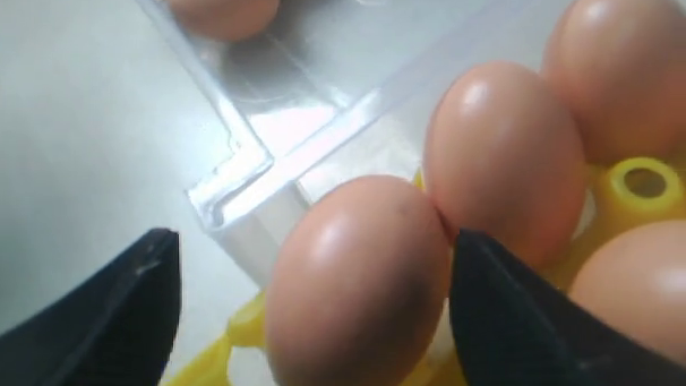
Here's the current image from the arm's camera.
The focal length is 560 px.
Give me the depth of the seated egg at (352, 291). In cm, please.
Answer: 11.8 centimetres
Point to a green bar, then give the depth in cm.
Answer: not visible
